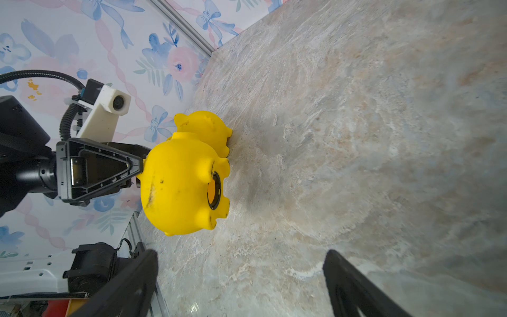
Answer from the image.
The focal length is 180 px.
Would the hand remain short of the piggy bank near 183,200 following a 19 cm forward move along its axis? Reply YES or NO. NO.
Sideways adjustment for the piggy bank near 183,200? Left: 6.2 cm.
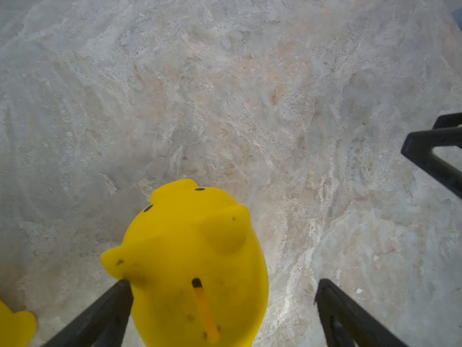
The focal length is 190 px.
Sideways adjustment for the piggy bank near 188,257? Left: 1.9 cm.
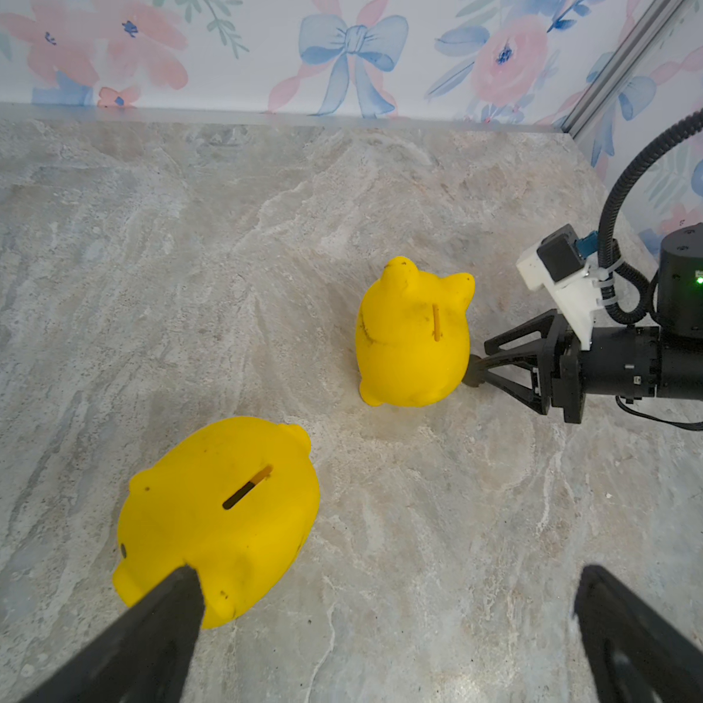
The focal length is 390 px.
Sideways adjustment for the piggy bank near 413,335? Right: 1.7 cm.
